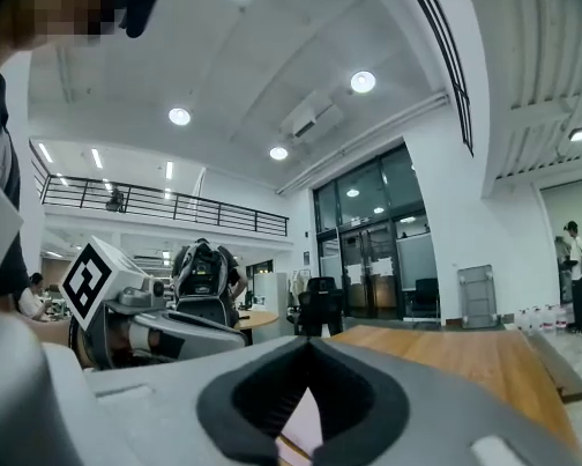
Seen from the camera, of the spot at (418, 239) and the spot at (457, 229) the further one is the spot at (418, 239).
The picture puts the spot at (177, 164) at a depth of 5.7m.
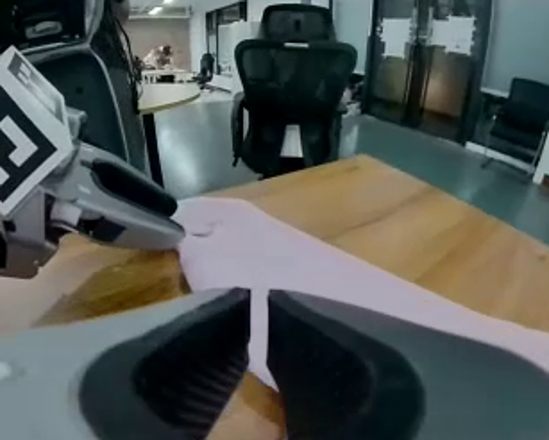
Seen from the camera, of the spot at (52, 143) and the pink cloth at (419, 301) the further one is the pink cloth at (419, 301).
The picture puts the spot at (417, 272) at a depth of 0.3m.
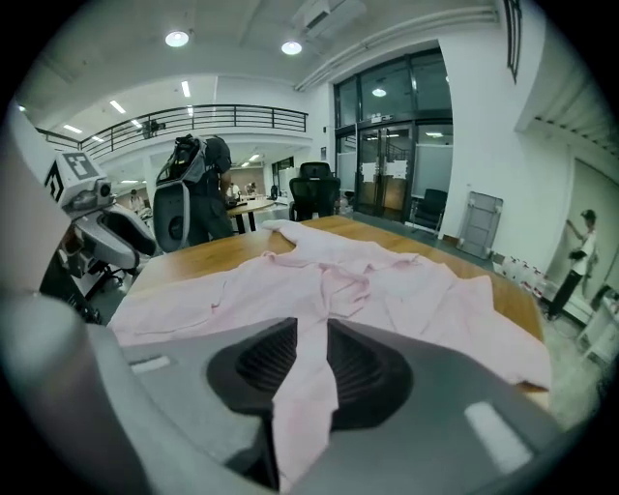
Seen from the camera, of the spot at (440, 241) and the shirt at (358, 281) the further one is the spot at (440, 241).
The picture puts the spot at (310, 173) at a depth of 1.3m.
